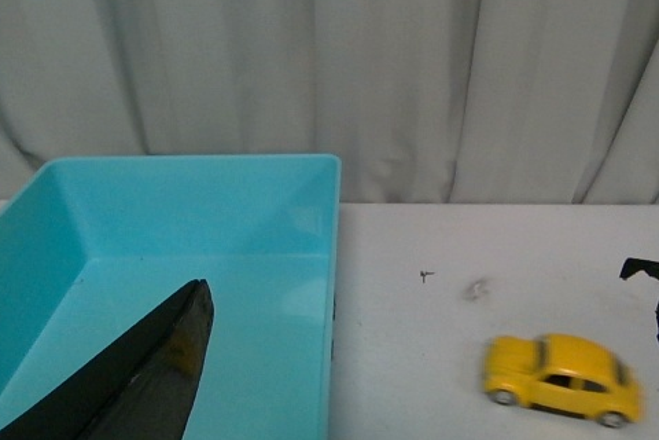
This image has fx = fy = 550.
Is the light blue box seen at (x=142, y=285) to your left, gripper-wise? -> yes
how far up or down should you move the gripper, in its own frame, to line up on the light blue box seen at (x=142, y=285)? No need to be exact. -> 25 centimetres down.
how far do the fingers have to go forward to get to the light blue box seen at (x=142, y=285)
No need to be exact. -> 28 centimetres forward.
